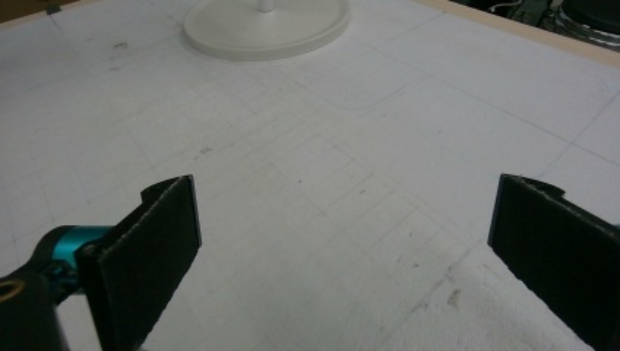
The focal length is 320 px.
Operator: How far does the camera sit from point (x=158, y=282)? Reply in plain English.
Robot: Point (x=158, y=282) has a depth from the camera of 7.2 cm.
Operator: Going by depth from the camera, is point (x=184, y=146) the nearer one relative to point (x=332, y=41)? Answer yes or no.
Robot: Yes
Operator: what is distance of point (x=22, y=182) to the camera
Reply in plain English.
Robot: Relative to the camera, point (x=22, y=182) sits at a depth of 24.4 cm.
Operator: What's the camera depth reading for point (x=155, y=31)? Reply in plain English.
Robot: Point (x=155, y=31) lies at roughly 40.7 cm from the camera.
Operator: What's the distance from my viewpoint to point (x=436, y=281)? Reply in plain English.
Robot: The picture puts point (x=436, y=281) at a depth of 17.4 cm.
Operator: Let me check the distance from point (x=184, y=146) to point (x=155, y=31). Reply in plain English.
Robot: The segment joining point (x=184, y=146) and point (x=155, y=31) has a length of 24.0 cm.
